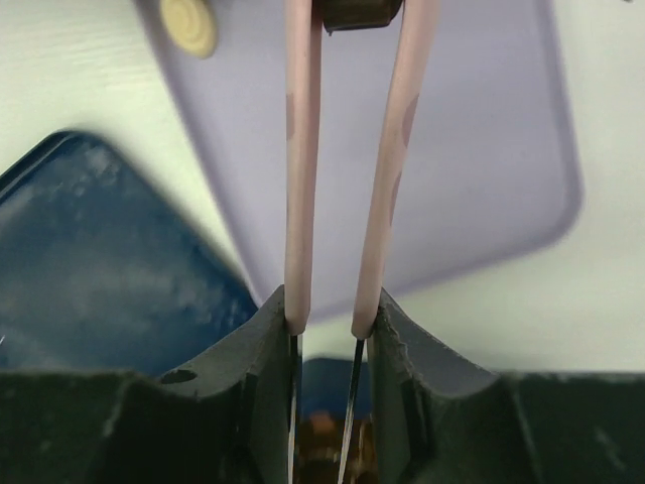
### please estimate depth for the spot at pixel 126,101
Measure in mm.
259mm

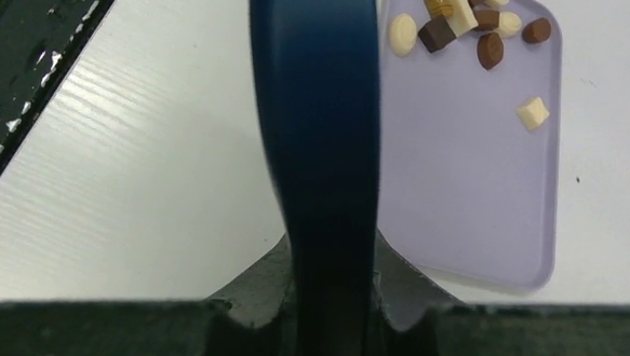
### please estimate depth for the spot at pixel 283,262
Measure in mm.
99mm

